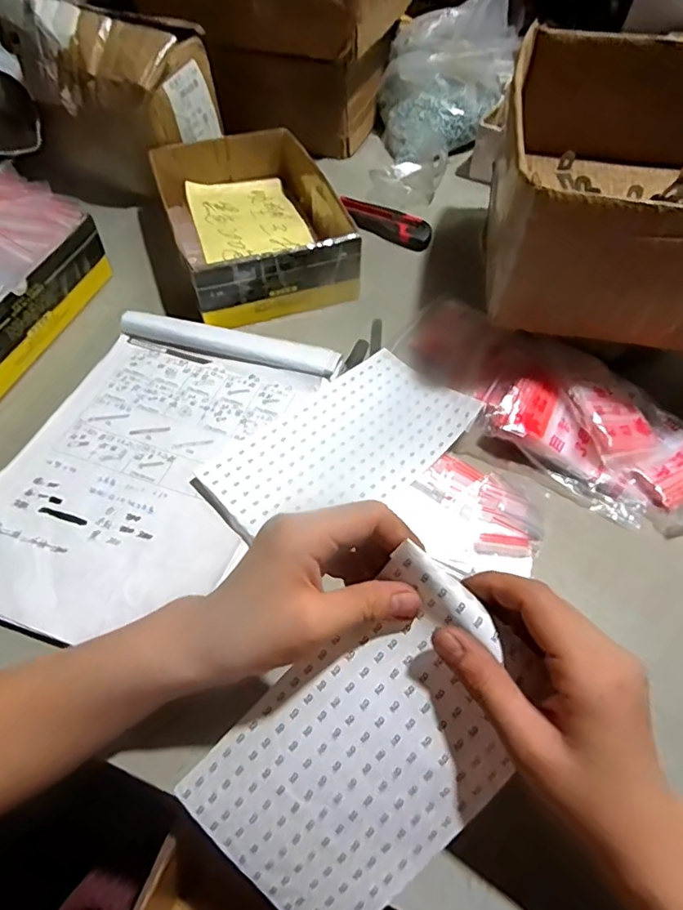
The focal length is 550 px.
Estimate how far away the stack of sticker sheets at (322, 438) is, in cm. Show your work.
Edge pixels: (240, 537), (456, 391)
Real span ≈ 22.1 cm
Span in the image = √((456 − 240)² + (537 − 391)²) = 261 px
Distance = focal length × real span ÷ span in the image = 550 × 22.1 ÷ 261 = 46.6 cm
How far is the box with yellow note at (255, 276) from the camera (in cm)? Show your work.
Edge pixels: (238, 134), (286, 317)
Real span ≈ 21.6 cm
Span in the image = √((286 − 238)² + (317 − 134)²) = 189 px
Distance = focal length × real span ÷ span in the image = 550 × 21.6 ÷ 189 = 62.9 cm
